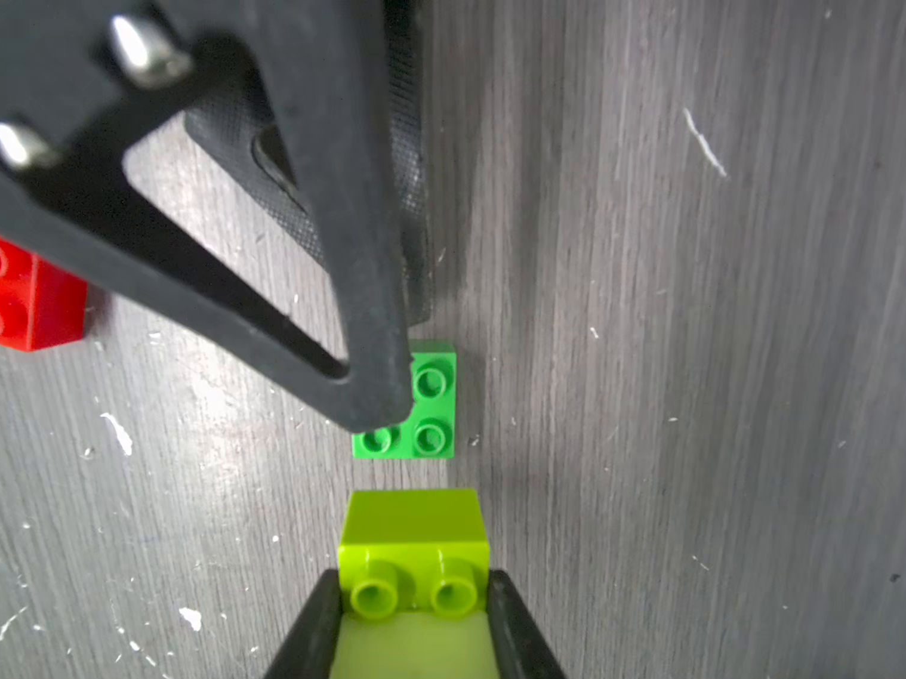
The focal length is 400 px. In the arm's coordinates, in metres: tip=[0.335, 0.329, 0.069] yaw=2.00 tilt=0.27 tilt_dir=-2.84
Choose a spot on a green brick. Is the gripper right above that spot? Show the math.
Green brick: pixel (431, 402)
Spot straight below the gripper: (433, 589)
Gap right in the picture ≈ 0.001 m
Gap up in the picture ≈ 0.034 m
Picture right, in the arm's axes = (cos(yaw), sin(yaw)) = (cos(2.00), sin(2.00)) = (-0.416, 0.909)
Picture up, in the arm's axes = (-sin(yaw), cos(yaw)) = (-0.909, -0.416)
Move = gap right · picture right + gap up · picture up = 0.001 · (-0.416, 0.909) + 0.034 · (-0.909, -0.416) = (-0.031, -0.013) m
Goal = tip + move = (0.335, 0.329) + (-0.031, -0.013) = (0.304, 0.316) m
Length of the move = √((-0.031)² + (-0.013)²) = 0.034 m
Lined up (within 0.02 m)? 0.034 ≥ 0.02, so no
